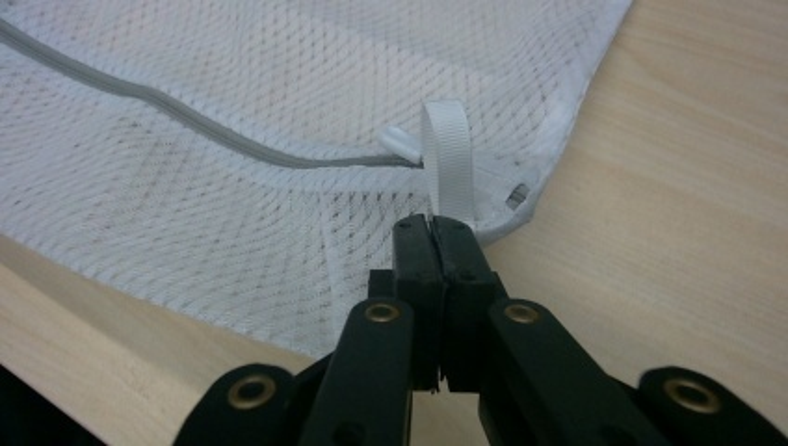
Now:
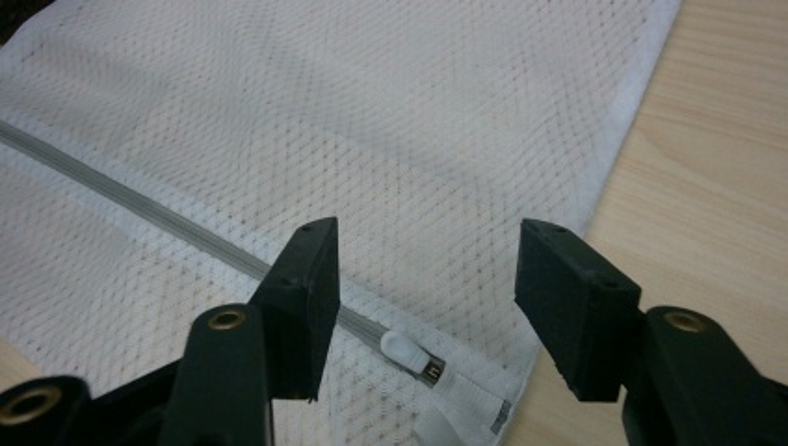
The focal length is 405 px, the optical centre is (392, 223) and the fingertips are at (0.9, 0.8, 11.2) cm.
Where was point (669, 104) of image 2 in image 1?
[658, 28]
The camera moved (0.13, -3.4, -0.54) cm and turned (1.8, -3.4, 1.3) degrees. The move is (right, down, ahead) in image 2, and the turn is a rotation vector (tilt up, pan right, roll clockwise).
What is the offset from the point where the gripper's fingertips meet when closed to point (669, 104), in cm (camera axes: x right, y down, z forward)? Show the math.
In image 1: (658, 28)
Lens distortion: small
With the camera's turn undone = (658, 28) rotated by (-1.8, 3.4, -1.3) degrees = (685, 29)
Disparity in y = 29 - 104 = -75 px
Pixels from centre = 29 - 223 = -194 px
Depth = (focal length * move down - pixels from centre * move ahead) / disparity = (405 * (-3.4) - (-194) * (-0.54)) / (-75) = (-1377 - 104.76) / (-75) = -1481.76 / (-75) = 19.8 cm
Right of the camera ≈ 13.8 cm
Down from the camera ≈ -5.9 cm
From the fingertips = (right, down, depth) - fingertips = (13.8, -5.9, 19.8) - (0.9, 0.8, 11.2) = (12.9, -6.7, 8.6) cm
If I closed now, would that point be between the fingertips? no
